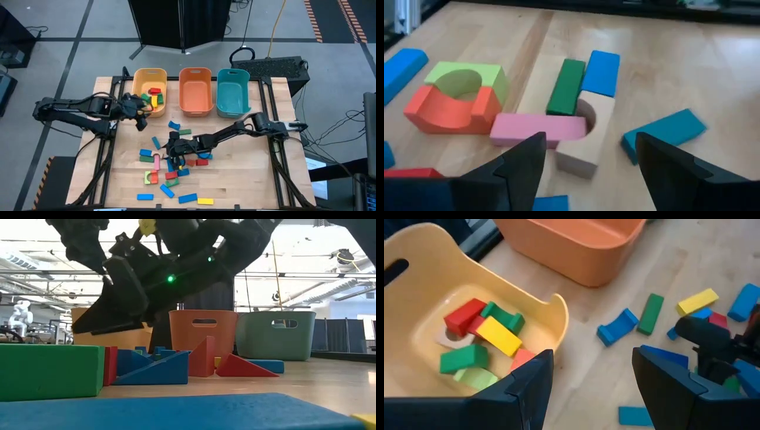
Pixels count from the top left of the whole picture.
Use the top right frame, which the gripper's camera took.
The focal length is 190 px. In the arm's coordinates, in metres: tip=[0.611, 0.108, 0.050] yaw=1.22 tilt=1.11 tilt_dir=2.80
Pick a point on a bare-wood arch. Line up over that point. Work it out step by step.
Bare-wood arch: pixel (586, 140)
Going straight down, the gripper lands at: (590, 155)
Offset right in the picture ≈ -0.002 m
Offset up in the picture ≈ 0.011 m
Picture right, in the arm's axes = (cos(yaw), sin(yaw)) = (cos(1.22), sin(1.22)) = (0.344, 0.939)
Picture up, in the arm's axes = (-sin(yaw), cos(yaw)) = (-0.939, 0.344)
Move = offset right × picture right + offset up × picture up = -0.002 × (0.344, 0.939) + 0.011 × (-0.939, 0.344) = (-0.011, 0.002) m
Target = tip + move = (0.611, 0.108) + (-0.011, 0.002) = (0.600, 0.110) m
Length of the move = √((-0.011)² + 0.002²) = 0.011 m
Already lined up (within 0.02 m)? 0.011 < 0.02, so yes
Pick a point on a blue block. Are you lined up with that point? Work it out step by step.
Blue block: pixel (601, 71)
Going straight down, the gripper lands at: (590, 155)
Offset right in the picture ≈ 0.015 m
Offset up in the picture ≈ 0.084 m
Picture right, in the arm's axes = (cos(yaw), sin(yaw)) = (cos(1.22), sin(1.22)) = (0.344, 0.939)
Picture up, in the arm's axes = (-sin(yaw), cos(yaw)) = (-0.939, 0.344)
Move = offset right × picture right + offset up × picture up = 0.015 × (0.344, 0.939) + 0.084 × (-0.939, 0.344) = (-0.074, 0.043) m
Target = tip + move = (0.611, 0.108) + (-0.074, 0.043) = (0.537, 0.151) m
Length of the move = √((-0.074)² + 0.043²) = 0.086 m
Lined up (within 0.02 m)? 0.086 ≥ 0.02, so no
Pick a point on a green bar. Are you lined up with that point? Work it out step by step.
Green bar: pixel (566, 87)
Going straight down, the gripper lands at: (590, 155)
Offset right in the picture ≈ -0.017 m
Offset up in the picture ≈ 0.076 m
Picture right, in the arm's axes = (cos(yaw), sin(yaw)) = (cos(1.22), sin(1.22)) = (0.344, 0.939)
Picture up, in the arm's axes = (-sin(yaw), cos(yaw)) = (-0.939, 0.344)
Move = offset right × picture right + offset up × picture up = -0.017 × (0.344, 0.939) + 0.076 × (-0.939, 0.344) = (-0.077, 0.010) m
Target = tip + move = (0.611, 0.108) + (-0.077, 0.010) = (0.534, 0.118) m
Length of the move = √((-0.077)² + 0.010²) = 0.078 m
Lined up (within 0.02 m)? 0.078 ≥ 0.02, so no
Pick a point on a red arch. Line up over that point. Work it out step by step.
Red arch: pixel (446, 111)
Going straight down, the gripper lands at: (590, 155)
Offset right in the picture ≈ -0.119 m
Offset up in the picture ≈ 0.045 m
Picture right, in the arm's axes = (cos(yaw), sin(yaw)) = (cos(1.22), sin(1.22)) = (0.344, 0.939)
Picture up, in the arm's axes = (-sin(yaw), cos(yaw)) = (-0.939, 0.344)
Move = offset right × picture right + offset up × picture up = -0.119 × (0.344, 0.939) + 0.045 × (-0.939, 0.344) = (-0.083, -0.096) m
Target = tip + move = (0.611, 0.108) + (-0.083, -0.096) = (0.528, 0.012) m
Length of the move = √((-0.083)² + (-0.096)²) = 0.127 m
Already lined up (within 0.02 m)? 0.127 ≥ 0.02, so no
